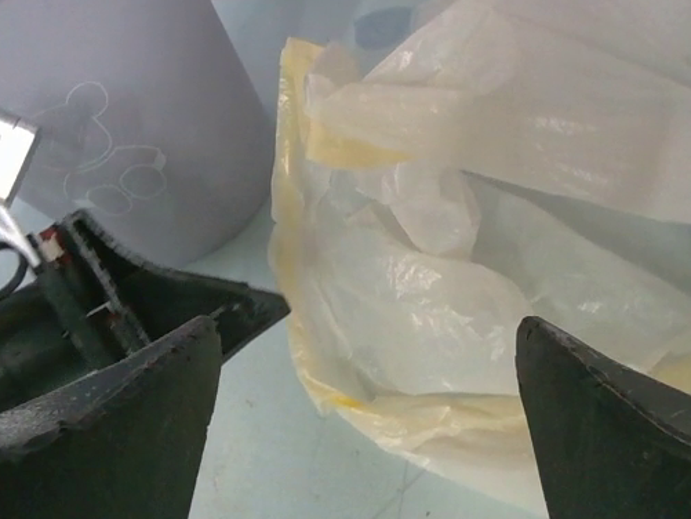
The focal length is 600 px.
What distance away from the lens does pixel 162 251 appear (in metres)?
0.484

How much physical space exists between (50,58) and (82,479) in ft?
1.028

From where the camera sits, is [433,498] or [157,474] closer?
[157,474]

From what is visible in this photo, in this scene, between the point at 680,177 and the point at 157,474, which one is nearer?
the point at 157,474

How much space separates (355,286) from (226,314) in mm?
81

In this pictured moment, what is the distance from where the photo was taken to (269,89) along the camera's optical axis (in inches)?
23.43

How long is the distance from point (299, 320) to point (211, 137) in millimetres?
151

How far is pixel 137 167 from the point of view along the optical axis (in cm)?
41.2

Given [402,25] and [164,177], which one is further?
[402,25]

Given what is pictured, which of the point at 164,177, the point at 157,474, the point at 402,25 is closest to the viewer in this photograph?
the point at 157,474

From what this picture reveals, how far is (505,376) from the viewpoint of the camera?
0.343 meters

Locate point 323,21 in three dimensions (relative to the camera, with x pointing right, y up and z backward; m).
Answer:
(-0.023, 0.250, -0.624)

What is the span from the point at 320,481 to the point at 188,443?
0.275 metres

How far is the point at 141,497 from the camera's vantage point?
0.099 metres

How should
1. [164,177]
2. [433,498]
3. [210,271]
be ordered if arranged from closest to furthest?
[433,498]
[164,177]
[210,271]

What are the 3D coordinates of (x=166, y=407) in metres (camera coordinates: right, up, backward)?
(-0.033, -0.027, -0.110)

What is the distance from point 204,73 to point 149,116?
5.3 cm

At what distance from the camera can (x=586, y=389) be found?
0.099 meters

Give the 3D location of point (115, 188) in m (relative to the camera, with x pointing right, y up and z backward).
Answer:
(-0.158, 0.049, -0.414)

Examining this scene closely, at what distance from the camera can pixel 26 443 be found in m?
0.075

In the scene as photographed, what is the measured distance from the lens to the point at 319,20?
0.629 metres

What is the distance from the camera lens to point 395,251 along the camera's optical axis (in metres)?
0.335

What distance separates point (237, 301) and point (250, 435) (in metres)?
0.136
